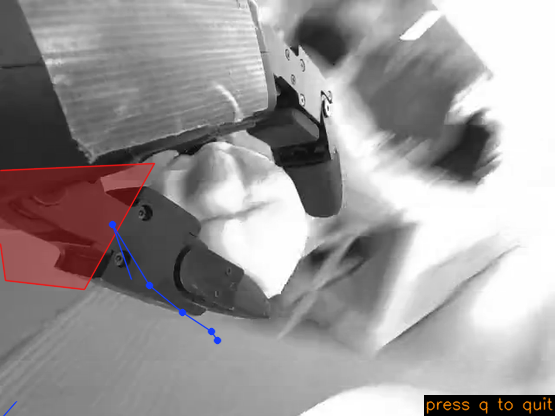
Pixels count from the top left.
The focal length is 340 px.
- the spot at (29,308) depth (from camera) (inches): 12.7
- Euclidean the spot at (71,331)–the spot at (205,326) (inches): 4.9
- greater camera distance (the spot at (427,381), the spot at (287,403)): spot at (427,381)
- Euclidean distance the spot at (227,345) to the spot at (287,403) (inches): 3.3
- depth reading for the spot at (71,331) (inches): 12.2
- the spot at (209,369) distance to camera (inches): 12.1
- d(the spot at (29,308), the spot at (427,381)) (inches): 16.0
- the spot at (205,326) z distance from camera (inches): 14.2
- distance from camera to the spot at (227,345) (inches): 13.4
